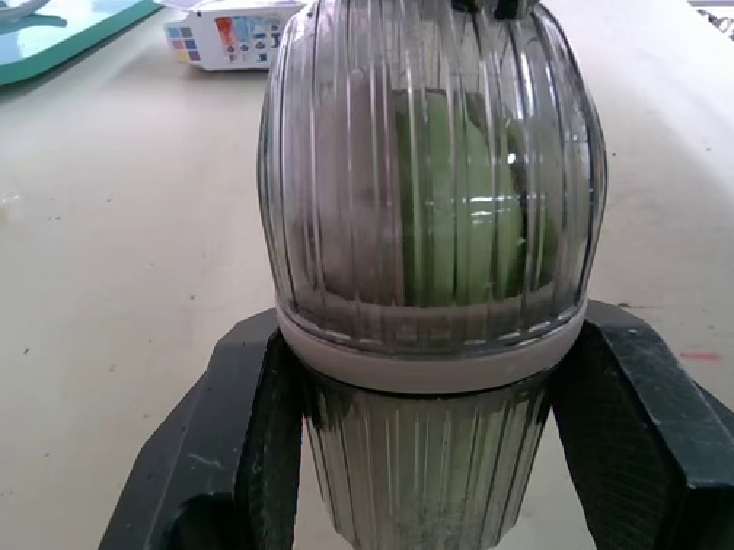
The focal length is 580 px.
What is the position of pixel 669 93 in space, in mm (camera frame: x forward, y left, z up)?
(318, -170, 102)

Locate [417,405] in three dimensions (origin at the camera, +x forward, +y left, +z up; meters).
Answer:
(0.070, -0.006, -0.016)

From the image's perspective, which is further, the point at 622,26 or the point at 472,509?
the point at 622,26

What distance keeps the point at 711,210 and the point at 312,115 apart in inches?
8.59

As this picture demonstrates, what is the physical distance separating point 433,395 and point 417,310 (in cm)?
1.1

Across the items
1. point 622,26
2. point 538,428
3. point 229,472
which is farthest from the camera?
point 622,26

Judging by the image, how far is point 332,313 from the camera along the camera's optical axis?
6.8 centimetres

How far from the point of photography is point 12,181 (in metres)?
0.25

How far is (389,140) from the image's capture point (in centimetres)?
6.2

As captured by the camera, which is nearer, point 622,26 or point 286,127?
point 286,127

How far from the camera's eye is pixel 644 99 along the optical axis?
1.026 feet

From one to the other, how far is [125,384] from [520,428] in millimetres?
123

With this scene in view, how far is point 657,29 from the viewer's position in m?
0.41

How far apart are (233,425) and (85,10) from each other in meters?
0.48

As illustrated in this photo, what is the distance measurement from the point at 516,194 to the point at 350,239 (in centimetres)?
1.9

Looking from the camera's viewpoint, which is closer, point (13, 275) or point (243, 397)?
point (243, 397)

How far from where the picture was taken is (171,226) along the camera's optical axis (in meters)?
0.22

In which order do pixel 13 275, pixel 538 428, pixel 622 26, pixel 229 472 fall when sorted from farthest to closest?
1. pixel 622 26
2. pixel 13 275
3. pixel 538 428
4. pixel 229 472

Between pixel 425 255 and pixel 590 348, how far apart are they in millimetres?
28

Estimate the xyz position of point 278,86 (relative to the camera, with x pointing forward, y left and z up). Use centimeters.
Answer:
(7.0, 1.1, 2.3)

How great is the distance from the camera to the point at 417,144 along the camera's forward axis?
0.06m

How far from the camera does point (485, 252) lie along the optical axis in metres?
0.06

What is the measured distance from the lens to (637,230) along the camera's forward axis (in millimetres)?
218
